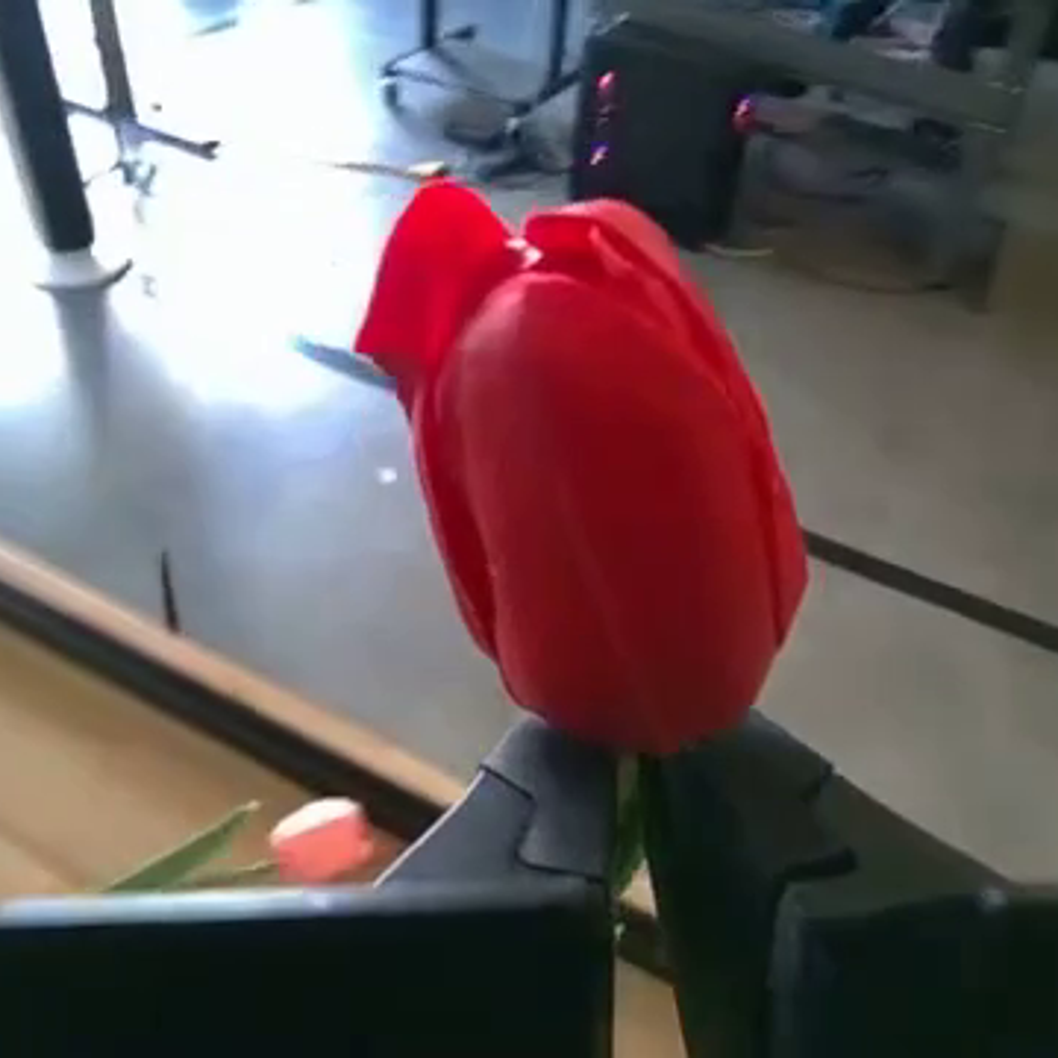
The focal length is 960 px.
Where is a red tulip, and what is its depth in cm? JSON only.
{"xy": [548, 339], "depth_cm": 7.3}
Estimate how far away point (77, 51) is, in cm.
313.1
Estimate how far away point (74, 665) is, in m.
0.551
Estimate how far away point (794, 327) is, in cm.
259.0
